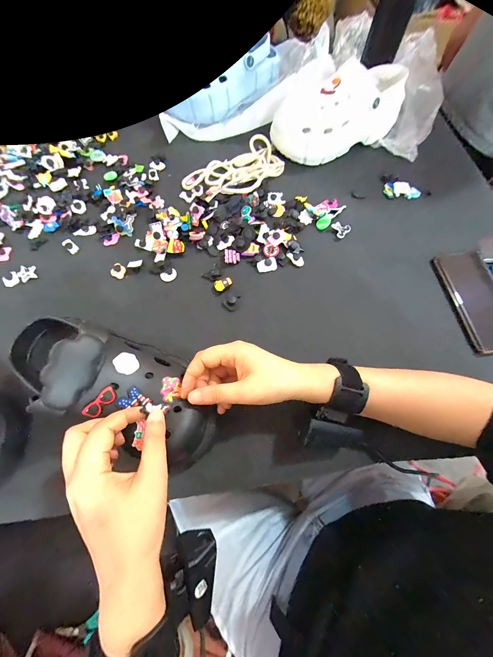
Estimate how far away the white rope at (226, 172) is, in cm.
45.8
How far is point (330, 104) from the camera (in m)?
0.402
